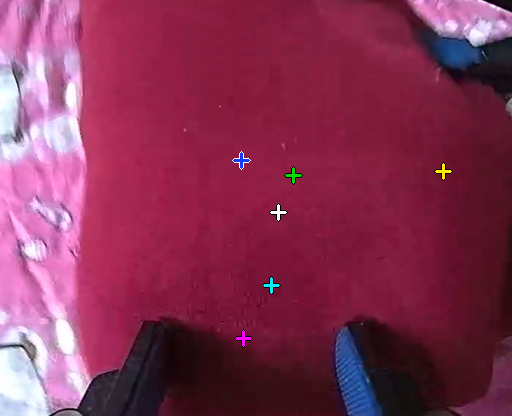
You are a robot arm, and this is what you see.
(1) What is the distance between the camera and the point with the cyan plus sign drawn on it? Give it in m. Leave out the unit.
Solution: 0.126
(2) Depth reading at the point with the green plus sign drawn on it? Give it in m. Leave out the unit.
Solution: 0.137
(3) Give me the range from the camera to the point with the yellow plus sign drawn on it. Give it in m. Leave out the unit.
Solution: 0.137
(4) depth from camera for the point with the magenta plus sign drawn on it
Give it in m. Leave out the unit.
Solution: 0.122
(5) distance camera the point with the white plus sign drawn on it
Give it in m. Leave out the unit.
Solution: 0.132
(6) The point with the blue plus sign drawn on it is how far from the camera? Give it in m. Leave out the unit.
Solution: 0.139
